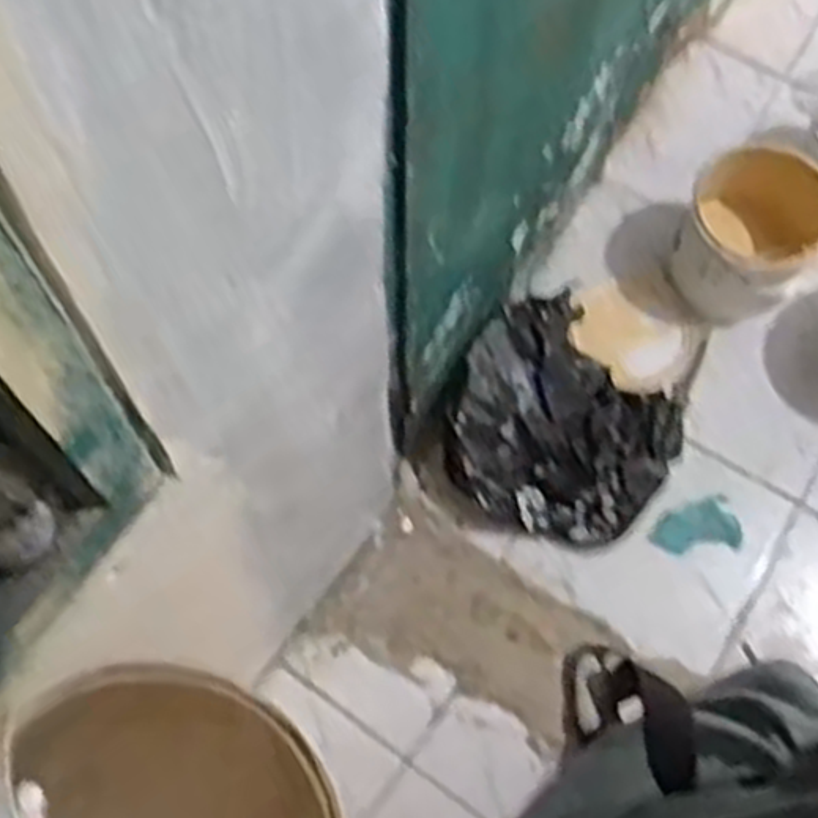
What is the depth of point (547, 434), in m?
1.52
